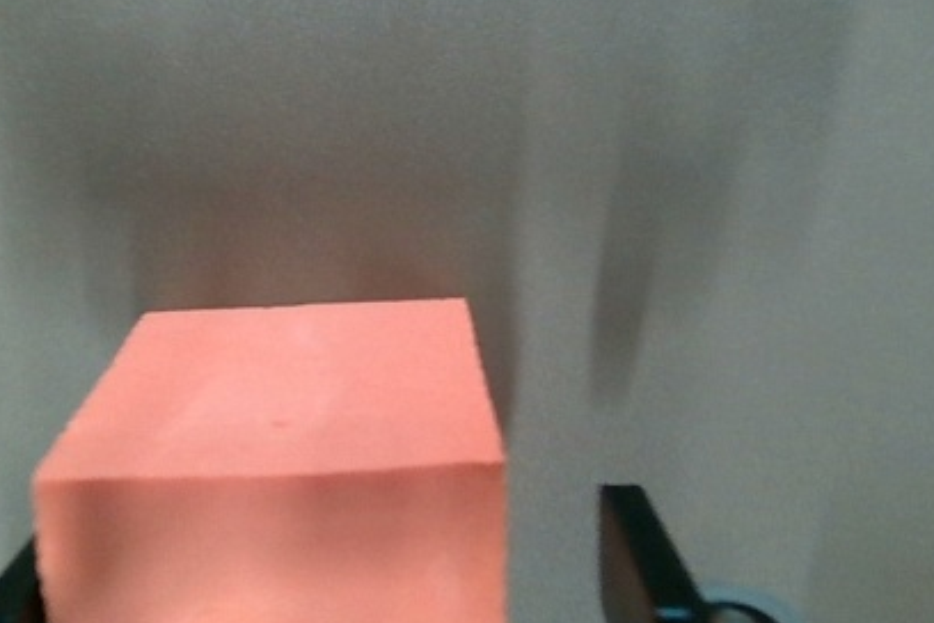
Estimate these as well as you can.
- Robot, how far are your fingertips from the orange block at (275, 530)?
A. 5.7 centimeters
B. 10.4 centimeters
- A.
